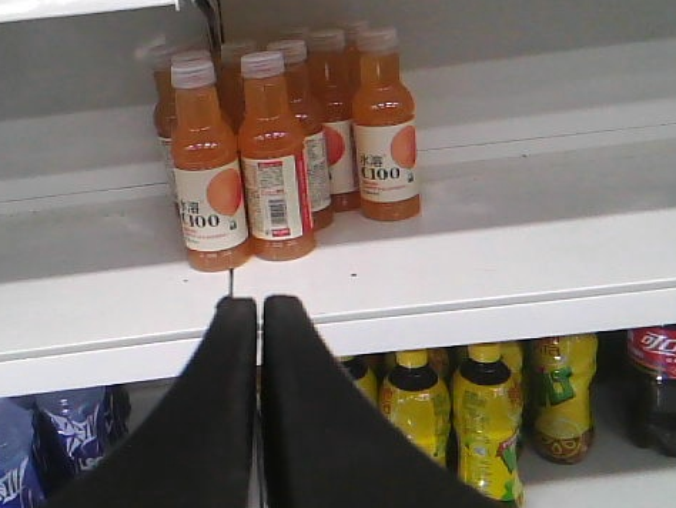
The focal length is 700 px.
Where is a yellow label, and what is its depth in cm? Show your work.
Position in the image: (562, 358)
Edges: (535, 398), (589, 398)
Apparent size = 589 - 535 = 54 px
True size ≈ 5.6 cm
Depth = focal length · true size / apparent size = 700 · 5.6 / 54 = 72.6 cm
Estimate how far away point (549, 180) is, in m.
0.787
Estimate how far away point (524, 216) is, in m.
0.705
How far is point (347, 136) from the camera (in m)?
0.744
